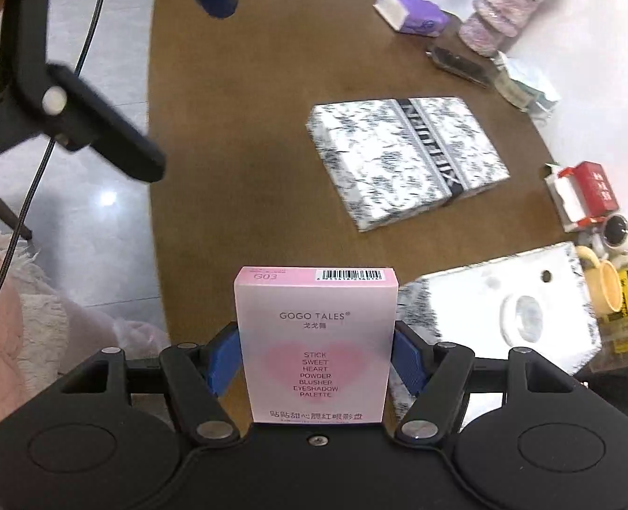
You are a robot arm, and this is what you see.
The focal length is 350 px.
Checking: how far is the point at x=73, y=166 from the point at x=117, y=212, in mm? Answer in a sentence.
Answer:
The point at x=73, y=166 and the point at x=117, y=212 sit about 278 mm from each other.
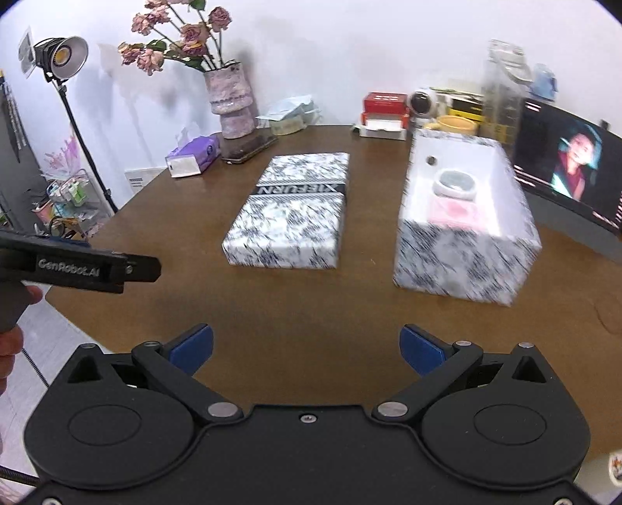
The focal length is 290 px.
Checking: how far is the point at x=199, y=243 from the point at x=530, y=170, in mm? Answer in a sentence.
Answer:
The point at x=199, y=243 and the point at x=530, y=170 sit about 641 mm from each other.
